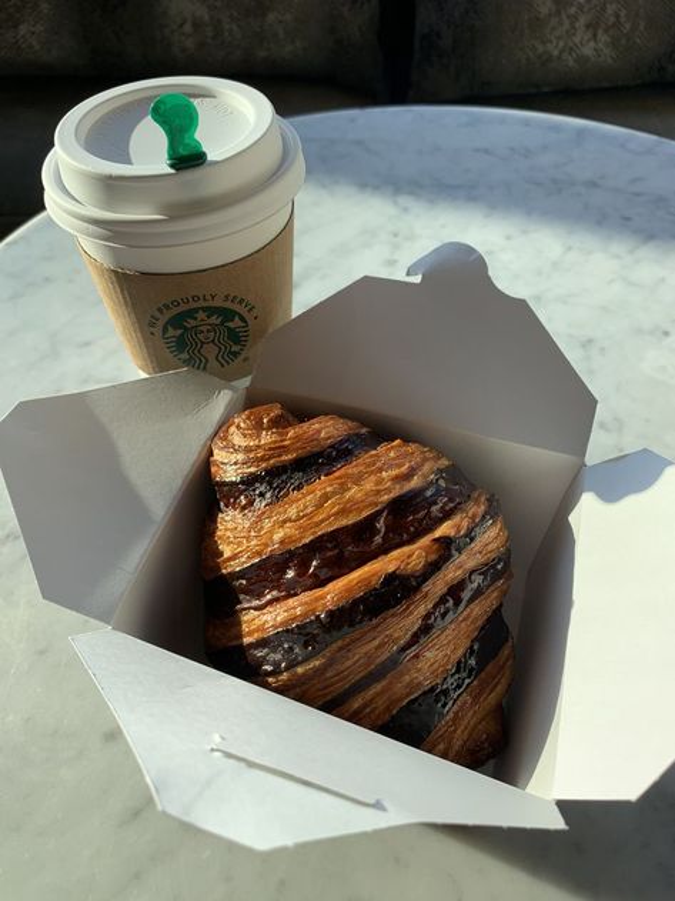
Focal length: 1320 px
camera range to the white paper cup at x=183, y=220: 45.0 centimetres
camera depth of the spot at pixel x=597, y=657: 38.2 centimetres
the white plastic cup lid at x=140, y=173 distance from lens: 44.2 centimetres
